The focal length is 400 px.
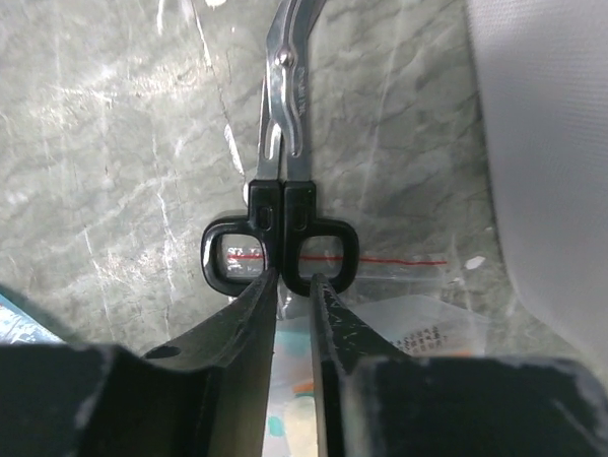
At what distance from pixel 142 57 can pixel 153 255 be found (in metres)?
0.074

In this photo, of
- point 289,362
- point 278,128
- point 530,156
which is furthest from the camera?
point 289,362

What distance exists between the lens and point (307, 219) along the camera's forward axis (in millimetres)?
154

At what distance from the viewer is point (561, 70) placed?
0.320ft

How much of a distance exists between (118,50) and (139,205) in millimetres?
56

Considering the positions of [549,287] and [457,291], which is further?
[457,291]

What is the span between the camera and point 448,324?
0.574 ft

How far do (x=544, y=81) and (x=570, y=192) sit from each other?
0.100ft

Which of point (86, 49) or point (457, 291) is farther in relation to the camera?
point (457, 291)

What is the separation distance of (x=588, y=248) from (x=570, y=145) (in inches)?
1.11

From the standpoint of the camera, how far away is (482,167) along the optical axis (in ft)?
0.513

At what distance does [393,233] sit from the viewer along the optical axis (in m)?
0.162

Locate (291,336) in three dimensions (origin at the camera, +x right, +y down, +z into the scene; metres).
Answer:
(-0.005, 0.046, 0.168)

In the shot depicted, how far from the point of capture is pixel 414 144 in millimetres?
153

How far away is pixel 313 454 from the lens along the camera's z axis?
0.184 meters

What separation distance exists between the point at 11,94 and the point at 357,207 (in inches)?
5.21

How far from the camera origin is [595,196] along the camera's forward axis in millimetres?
97

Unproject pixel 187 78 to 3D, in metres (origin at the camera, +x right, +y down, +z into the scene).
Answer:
(-0.042, -0.053, 0.142)

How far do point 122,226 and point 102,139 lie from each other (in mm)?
34

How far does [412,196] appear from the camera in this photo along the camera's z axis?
15.8 cm

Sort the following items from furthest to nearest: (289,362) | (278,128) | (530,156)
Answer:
(289,362)
(278,128)
(530,156)

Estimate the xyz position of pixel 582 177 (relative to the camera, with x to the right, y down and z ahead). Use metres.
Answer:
(0.071, -0.013, 0.100)
